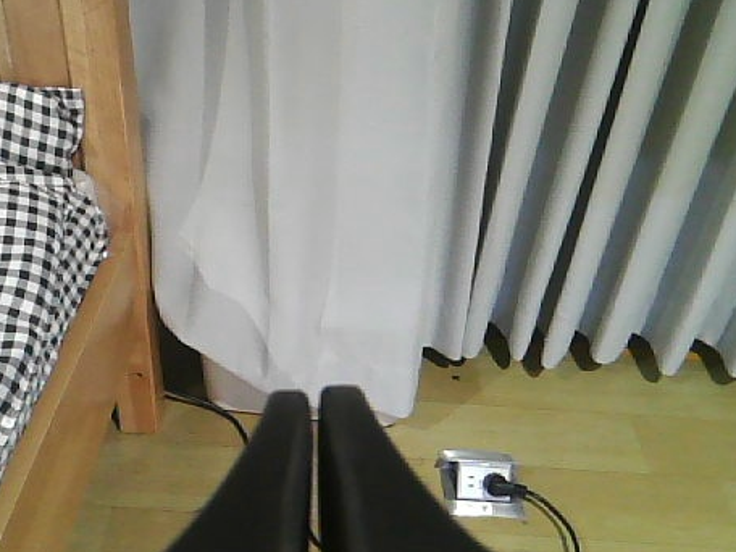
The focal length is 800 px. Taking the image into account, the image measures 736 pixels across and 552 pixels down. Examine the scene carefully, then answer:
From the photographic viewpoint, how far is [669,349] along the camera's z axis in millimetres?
1474

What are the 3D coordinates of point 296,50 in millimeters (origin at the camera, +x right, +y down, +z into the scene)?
(-90, -282, 987)

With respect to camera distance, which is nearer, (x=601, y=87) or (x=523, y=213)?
(x=601, y=87)

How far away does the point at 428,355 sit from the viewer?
1536mm

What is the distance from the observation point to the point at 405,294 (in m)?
1.203

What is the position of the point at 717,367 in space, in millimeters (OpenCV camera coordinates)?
(658, 171, 1581)

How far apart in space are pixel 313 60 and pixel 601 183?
505mm

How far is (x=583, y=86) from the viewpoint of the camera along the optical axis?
117.4 cm

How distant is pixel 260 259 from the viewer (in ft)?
3.720

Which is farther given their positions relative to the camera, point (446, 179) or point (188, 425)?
point (188, 425)

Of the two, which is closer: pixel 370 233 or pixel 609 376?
pixel 370 233

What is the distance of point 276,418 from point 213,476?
121.1cm

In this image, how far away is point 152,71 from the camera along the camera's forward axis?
103.4 cm

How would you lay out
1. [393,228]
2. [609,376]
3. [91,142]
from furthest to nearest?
[609,376] > [393,228] > [91,142]

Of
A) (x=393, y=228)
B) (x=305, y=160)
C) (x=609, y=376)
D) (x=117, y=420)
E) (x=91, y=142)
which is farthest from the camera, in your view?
(x=609, y=376)

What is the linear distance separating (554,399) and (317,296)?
54.0 cm

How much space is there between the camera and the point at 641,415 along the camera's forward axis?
146.4 centimetres

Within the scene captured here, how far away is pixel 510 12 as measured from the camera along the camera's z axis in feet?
3.665

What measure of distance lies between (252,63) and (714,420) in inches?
40.42

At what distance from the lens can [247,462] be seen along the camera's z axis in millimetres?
95

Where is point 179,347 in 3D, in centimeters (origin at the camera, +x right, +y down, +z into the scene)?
(-32.1, 12.3, 135.3)

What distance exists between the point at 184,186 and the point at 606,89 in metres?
0.614

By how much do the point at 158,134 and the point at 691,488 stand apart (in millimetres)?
999
